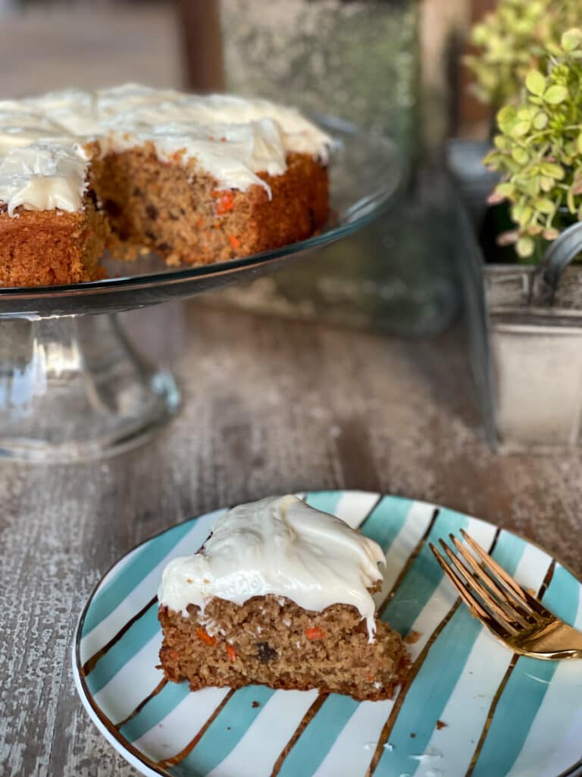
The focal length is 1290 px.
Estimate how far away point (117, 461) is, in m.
0.702
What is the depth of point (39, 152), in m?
0.614
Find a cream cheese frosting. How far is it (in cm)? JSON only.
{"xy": [279, 560], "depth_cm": 49.5}
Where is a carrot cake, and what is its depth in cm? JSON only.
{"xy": [281, 605], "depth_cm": 49.3}
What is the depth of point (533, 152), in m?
0.603
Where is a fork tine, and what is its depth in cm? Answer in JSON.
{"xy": [506, 578], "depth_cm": 53.5}
